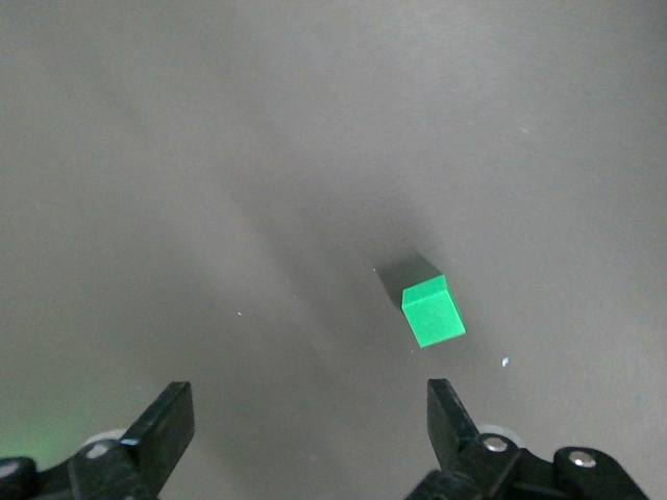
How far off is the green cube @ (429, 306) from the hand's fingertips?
~145 millimeters

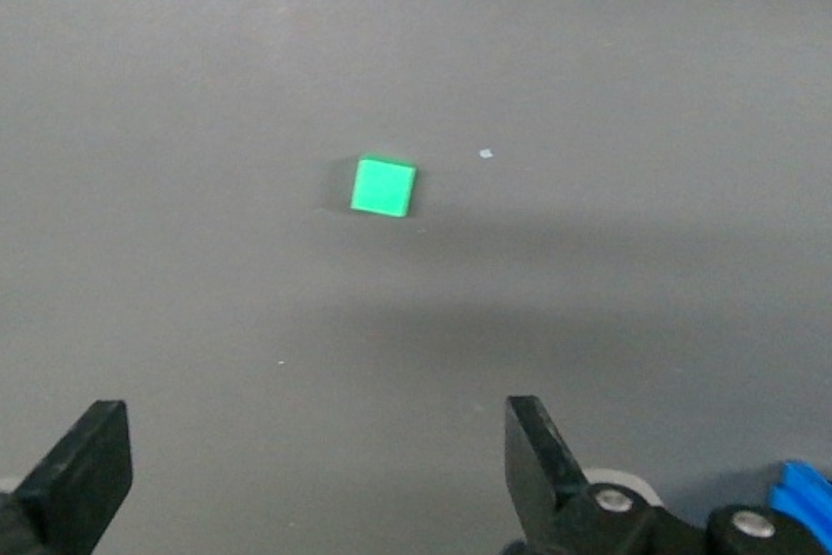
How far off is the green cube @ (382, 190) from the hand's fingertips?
~301 millimeters

